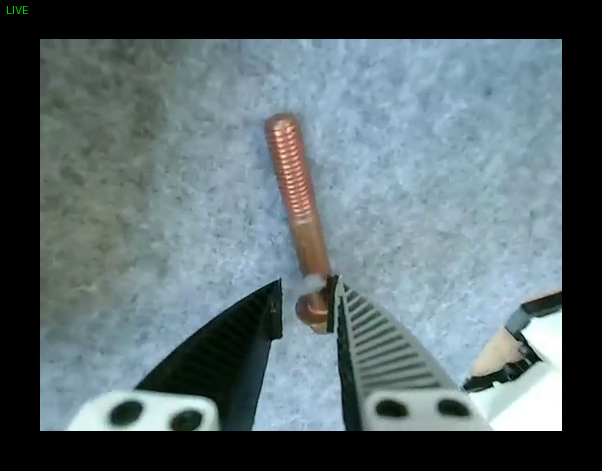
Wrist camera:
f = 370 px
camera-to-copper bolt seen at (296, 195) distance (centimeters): 11
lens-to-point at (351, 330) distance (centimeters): 10
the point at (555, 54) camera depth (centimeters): 11
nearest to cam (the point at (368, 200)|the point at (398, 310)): point at (368, 200)
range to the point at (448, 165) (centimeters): 12
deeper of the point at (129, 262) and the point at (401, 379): point at (129, 262)
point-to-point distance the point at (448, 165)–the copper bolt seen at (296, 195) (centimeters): 5
